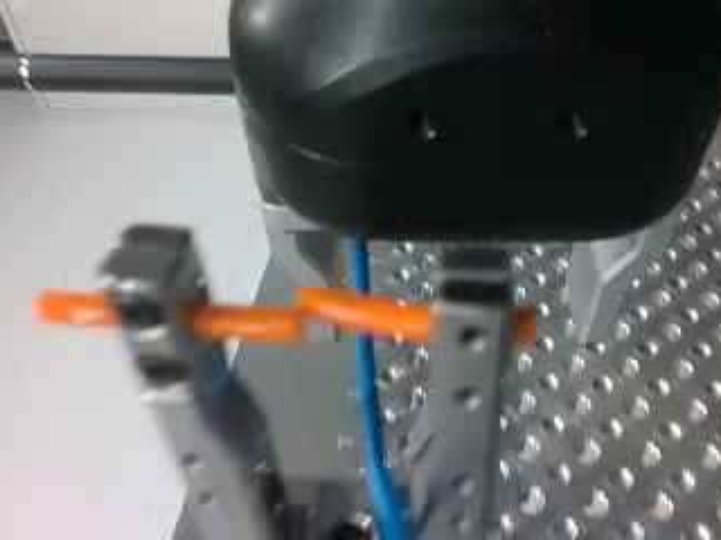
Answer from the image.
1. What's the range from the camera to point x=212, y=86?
I'd estimate 55.9 centimeters.
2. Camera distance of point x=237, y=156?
Depth: 177.4 centimeters.
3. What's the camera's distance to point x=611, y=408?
I'd say 24.1 centimeters.
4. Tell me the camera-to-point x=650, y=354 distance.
About 25.9 centimeters.
